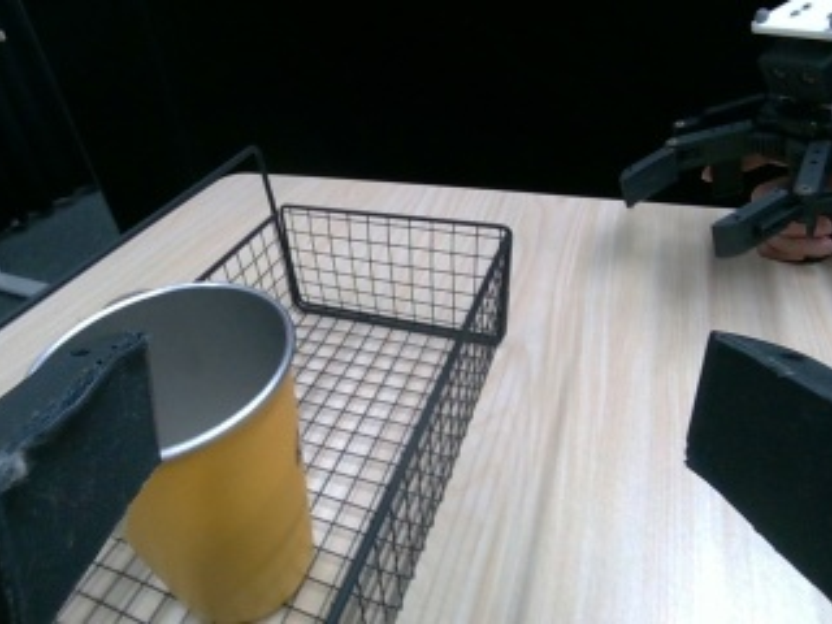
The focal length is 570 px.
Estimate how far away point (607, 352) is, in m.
0.33
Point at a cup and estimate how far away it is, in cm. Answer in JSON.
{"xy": [211, 495], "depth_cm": 16.2}
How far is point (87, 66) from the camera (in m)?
1.29
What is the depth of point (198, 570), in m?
0.19
